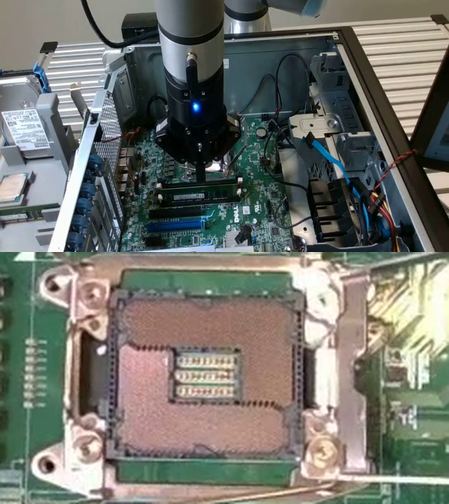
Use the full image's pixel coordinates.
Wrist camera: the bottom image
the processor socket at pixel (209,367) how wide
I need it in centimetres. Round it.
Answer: Edge to edge, the processor socket at pixel (209,367) spans 6 cm.
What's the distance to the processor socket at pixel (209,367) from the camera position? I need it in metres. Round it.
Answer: The range from the camera to the processor socket at pixel (209,367) is 0.22 m.
